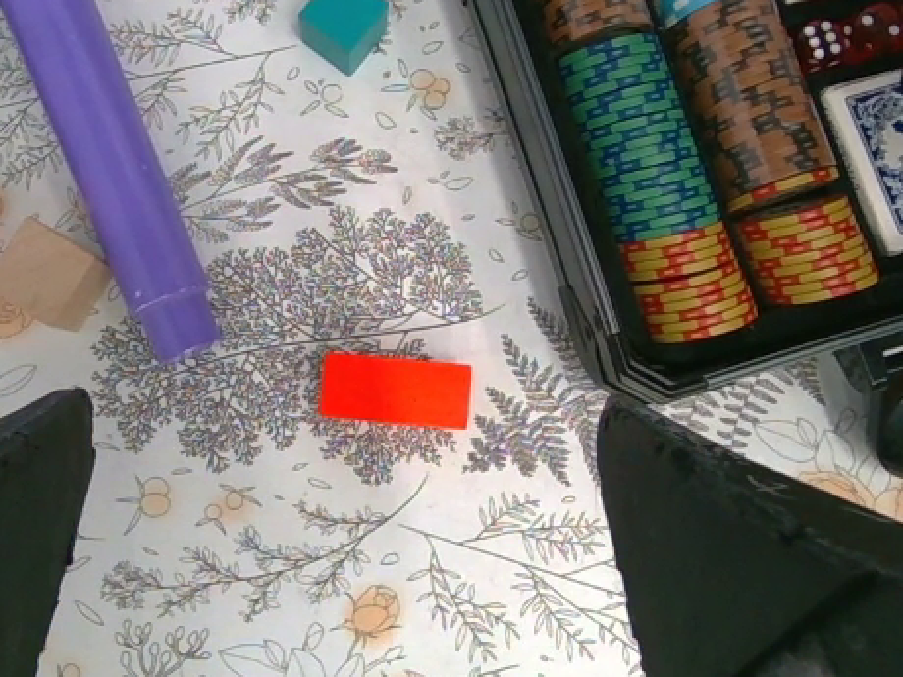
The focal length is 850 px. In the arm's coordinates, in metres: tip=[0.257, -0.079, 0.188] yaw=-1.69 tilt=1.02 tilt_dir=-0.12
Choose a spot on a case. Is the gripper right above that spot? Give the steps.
Case: pixel (597, 320)
Going straight down, the gripper lands at: (344, 416)
Offset right in the image ≈ 0.084 m
Offset up in the image ≈ 0.031 m
Image right, in the arm's axes = (cos(yaw), sin(yaw)) = (cos(-1.69), sin(-1.69)) = (-0.119, -0.993)
Image up, in the arm's axes = (-sin(yaw), cos(yaw)) = (0.993, -0.119)
Move = offset right · image right + offset up · image up = 0.084 · (-0.119, -0.993) + 0.031 · (0.993, -0.119) = (0.021, -0.087) m
Target = tip + move = (0.257, -0.079) + (0.021, -0.087) = (0.278, -0.166) m
Distance to move = √(0.021² + (-0.087)²) = 0.089 m
Lined up (within 0.02 m)? 0.089 ≥ 0.02, so no
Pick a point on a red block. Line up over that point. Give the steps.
Red block: pixel (395, 389)
Going straight down, the gripper lands at: (344, 416)
Offset right in the image ≈ 0.019 m
Offset up in the image ≈ 0.010 m
Image right, in the arm's axes = (cos(yaw), sin(yaw)) = (cos(-1.69), sin(-1.69)) = (-0.119, -0.993)
Image up, in the arm's axes = (-sin(yaw), cos(yaw)) = (0.993, -0.119)
Move = offset right · image right + offset up · image up = 0.019 · (-0.119, -0.993) + 0.010 · (0.993, -0.119) = (0.008, -0.020) m
Target = tip + move = (0.257, -0.079) + (0.008, -0.020) = (0.265, -0.099) m
Distance to move = √(0.008² + (-0.020)²) = 0.022 m
Lined up before moving (within 0.02 m)? 0.022 ≥ 0.02, so no
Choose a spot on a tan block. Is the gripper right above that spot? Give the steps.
Tan block: pixel (44, 273)
Going straight down, the gripper lands at: (344, 416)
Offset right in the image ≈ -0.108 m
Offset up in the image ≈ 0.051 m
Image right, in the arm's axes = (cos(yaw), sin(yaw)) = (cos(-1.69), sin(-1.69)) = (-0.119, -0.993)
Image up, in the arm's axes = (-sin(yaw), cos(yaw)) = (0.993, -0.119)
Move = offset right · image right + offset up · image up = -0.108 · (-0.119, -0.993) + 0.051 · (0.993, -0.119) = (0.063, 0.101) m
Target = tip + move = (0.257, -0.079) + (0.063, 0.101) = (0.320, 0.022) m
Distance to move = √(0.063² + 0.101²) = 0.119 m
Lined up (within 0.02 m)? 0.119 ≥ 0.02, so no
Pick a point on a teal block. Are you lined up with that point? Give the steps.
Teal block: pixel (344, 20)
Going straight down, the gripper lands at: (344, 416)
Offset right in the image ≈ 0.000 m
Offset up in the image ≈ 0.147 m
Image right, in the arm's axes = (cos(yaw), sin(yaw)) = (cos(-1.69), sin(-1.69)) = (-0.119, -0.993)
Image up, in the arm's axes = (-sin(yaw), cos(yaw)) = (0.993, -0.119)
Move = offset right · image right + offset up · image up = 0.000 · (-0.119, -0.993) + 0.147 · (0.993, -0.119) = (0.146, -0.017) m
Target = tip + move = (0.257, -0.079) + (0.146, -0.017) = (0.403, -0.096) m
Distance to move = √(0.146² + (-0.017)²) = 0.147 m
Lined up (within 0.02 m)? 0.147 ≥ 0.02, so no
